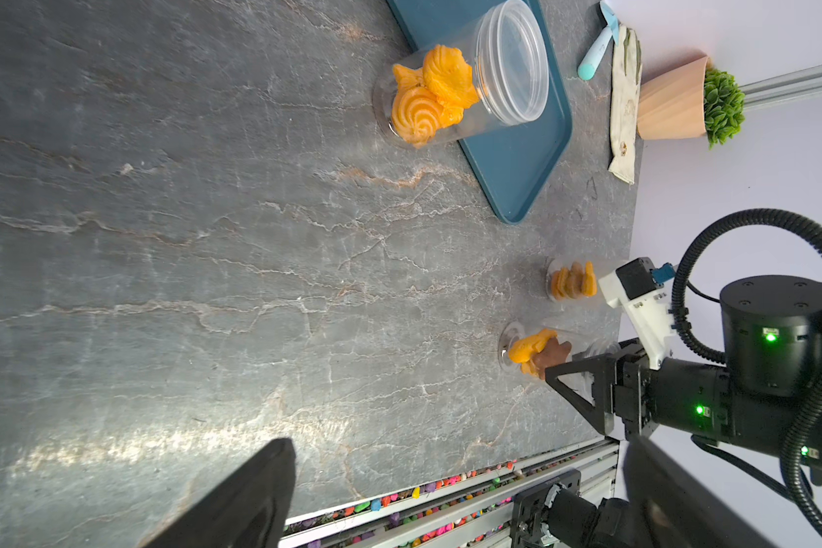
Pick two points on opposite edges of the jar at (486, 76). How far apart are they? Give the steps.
Physical size ≈ 13.6 cm
Edges: (381, 130), (545, 47)
Size in the image = √((545 − 381)² + (130 − 47)²) = 184 px
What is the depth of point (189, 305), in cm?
19.1
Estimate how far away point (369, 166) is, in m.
0.267
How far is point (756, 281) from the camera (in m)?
0.216
